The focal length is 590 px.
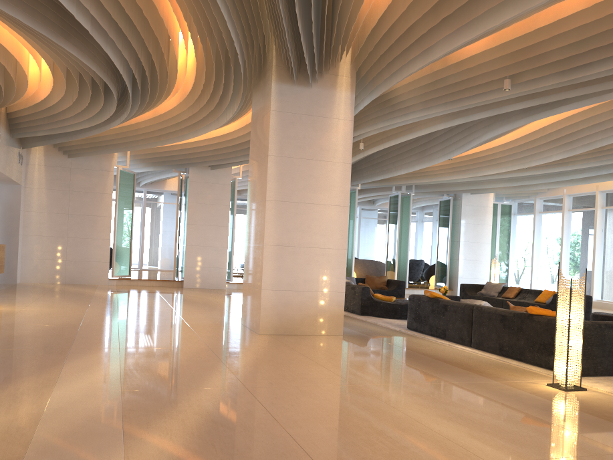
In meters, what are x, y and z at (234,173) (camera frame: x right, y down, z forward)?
(-2.57, -2.01, 21.28)

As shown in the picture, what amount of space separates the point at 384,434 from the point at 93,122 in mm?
10060

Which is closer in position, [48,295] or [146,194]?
[48,295]

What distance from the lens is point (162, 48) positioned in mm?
8243

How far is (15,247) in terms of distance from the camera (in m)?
15.7

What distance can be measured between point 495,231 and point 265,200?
14.9m

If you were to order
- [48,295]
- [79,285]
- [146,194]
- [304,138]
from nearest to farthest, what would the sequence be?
1. [304,138]
2. [48,295]
3. [79,285]
4. [146,194]

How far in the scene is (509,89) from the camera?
8.03 metres

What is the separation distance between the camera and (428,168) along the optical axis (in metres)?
17.2

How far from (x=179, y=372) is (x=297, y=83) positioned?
464 cm

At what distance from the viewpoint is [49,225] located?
1653 centimetres

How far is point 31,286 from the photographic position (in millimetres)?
15021

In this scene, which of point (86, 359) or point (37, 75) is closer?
point (86, 359)

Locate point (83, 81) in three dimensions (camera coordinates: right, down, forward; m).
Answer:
(-4.20, -2.80, 11.38)

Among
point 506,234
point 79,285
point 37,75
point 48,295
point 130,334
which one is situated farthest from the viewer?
point 506,234

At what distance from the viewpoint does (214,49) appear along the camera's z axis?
8.45 metres

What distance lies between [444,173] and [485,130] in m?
5.89

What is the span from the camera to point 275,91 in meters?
8.35

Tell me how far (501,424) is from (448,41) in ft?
14.2

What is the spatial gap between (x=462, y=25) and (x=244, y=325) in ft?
17.1

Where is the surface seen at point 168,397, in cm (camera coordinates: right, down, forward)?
(-106, 128, 448)

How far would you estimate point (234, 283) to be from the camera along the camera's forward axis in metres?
18.1

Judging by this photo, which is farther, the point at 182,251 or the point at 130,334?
the point at 182,251
